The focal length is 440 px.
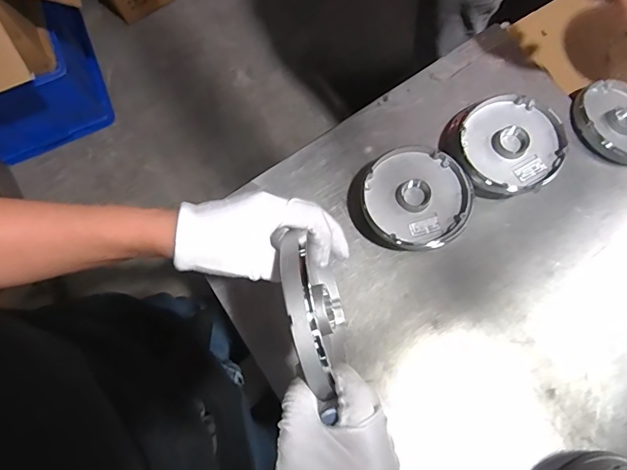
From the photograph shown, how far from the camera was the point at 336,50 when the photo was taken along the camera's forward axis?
63.77 inches

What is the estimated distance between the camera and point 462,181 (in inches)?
23.45

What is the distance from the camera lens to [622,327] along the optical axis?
23.54 inches

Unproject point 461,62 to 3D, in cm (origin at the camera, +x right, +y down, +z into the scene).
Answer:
(23.6, -27.5, 70.4)

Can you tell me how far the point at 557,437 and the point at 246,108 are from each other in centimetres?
137.1

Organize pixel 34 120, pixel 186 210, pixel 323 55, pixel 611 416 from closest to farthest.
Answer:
pixel 186 210 < pixel 611 416 < pixel 34 120 < pixel 323 55

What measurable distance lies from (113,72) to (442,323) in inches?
60.97

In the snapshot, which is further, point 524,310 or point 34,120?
point 34,120

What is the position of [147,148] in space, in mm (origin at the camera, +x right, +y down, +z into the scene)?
(-592, -309, 1577)

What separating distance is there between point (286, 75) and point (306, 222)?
1413mm

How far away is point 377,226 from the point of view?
0.60 m

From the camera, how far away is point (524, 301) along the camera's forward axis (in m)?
0.61

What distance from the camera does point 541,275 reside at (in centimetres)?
61.8

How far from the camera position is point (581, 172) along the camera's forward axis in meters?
0.66

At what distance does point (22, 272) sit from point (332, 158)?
1.469 feet

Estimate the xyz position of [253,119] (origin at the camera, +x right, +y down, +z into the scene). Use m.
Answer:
(-0.213, -0.415, 1.586)

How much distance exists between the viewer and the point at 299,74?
163.1 centimetres

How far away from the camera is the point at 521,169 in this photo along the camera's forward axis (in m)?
0.61

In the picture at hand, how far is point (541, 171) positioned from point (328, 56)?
47.18 inches

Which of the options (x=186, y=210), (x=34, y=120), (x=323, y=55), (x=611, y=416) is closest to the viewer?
(x=186, y=210)

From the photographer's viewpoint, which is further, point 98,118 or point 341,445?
point 98,118

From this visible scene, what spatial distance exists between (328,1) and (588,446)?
1.64 metres

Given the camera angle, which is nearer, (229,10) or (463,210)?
(463,210)
